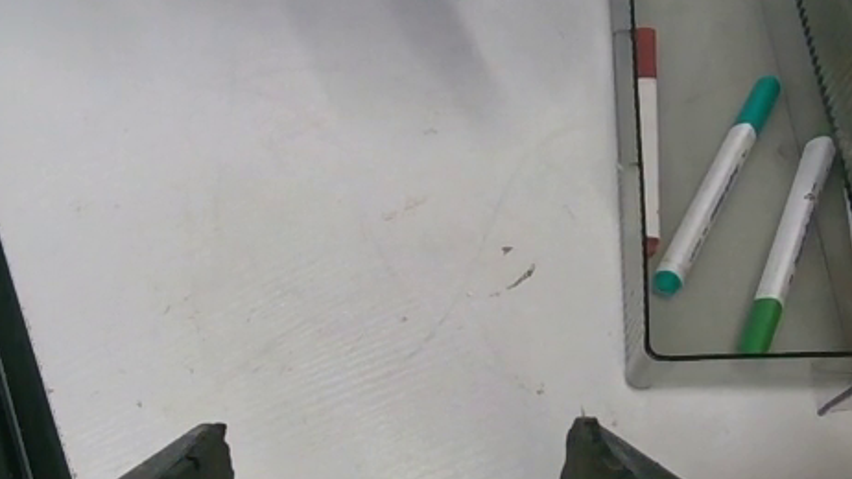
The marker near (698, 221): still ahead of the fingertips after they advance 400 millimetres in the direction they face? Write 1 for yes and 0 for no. 0
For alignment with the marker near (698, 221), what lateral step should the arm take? right: 14.0 centimetres
